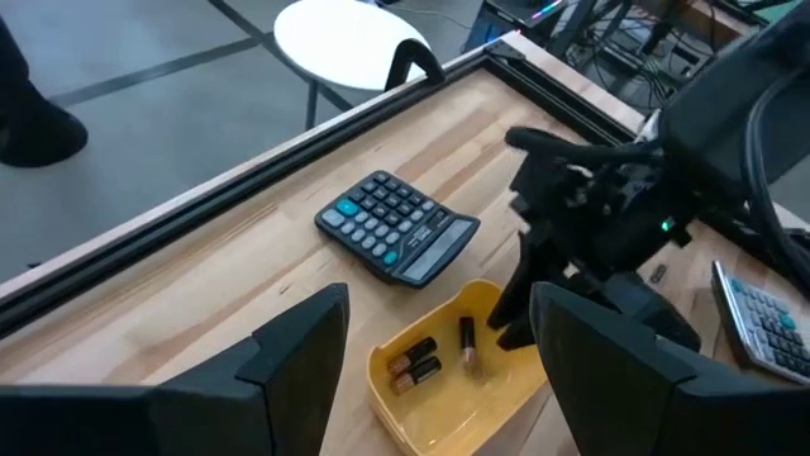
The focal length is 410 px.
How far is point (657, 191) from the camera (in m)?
0.250
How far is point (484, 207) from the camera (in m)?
0.526
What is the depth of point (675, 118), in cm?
20.2
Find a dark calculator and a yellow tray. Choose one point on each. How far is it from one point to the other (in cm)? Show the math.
Dark calculator: at (406, 234), depth ≈ 43.2 cm
Yellow tray: at (446, 417), depth ≈ 36.1 cm
Gap across the image ≈ 16.4 cm
Depth gap = 43.2 − 36.1 = 7.1 cm
Distance = √(gap across the image² + depth gap²) = √(16.4² + 7.1²) = 17.9 cm
